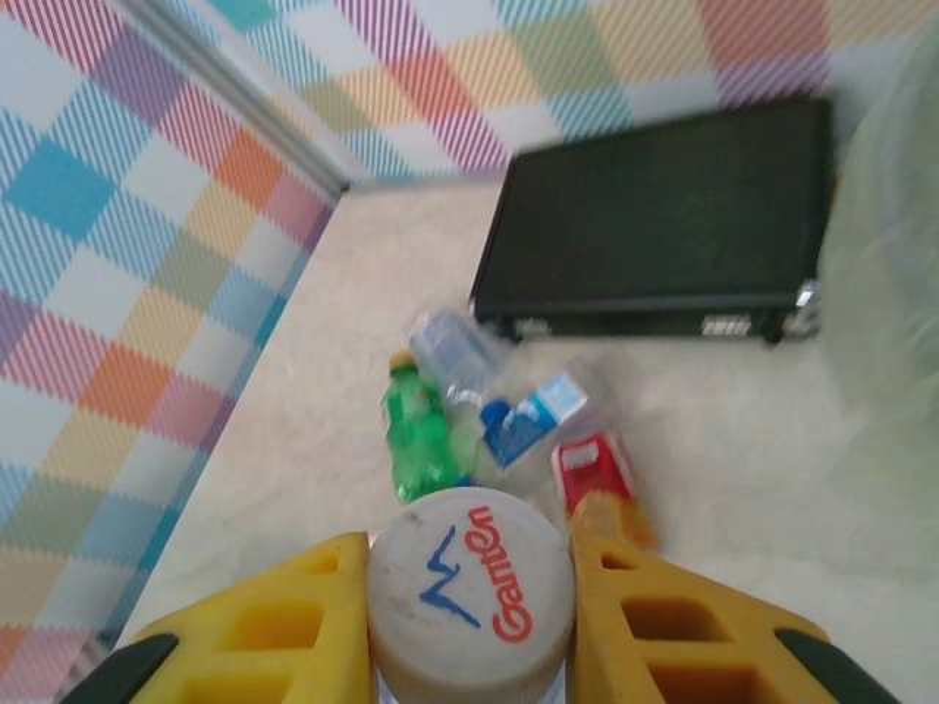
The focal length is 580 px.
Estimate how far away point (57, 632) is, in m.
0.714
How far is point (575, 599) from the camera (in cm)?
7.2
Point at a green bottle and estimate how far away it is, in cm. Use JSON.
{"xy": [426, 468], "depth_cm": 51.1}
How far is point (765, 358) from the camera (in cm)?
44.9
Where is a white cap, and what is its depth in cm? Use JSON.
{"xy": [471, 572], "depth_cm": 7.7}
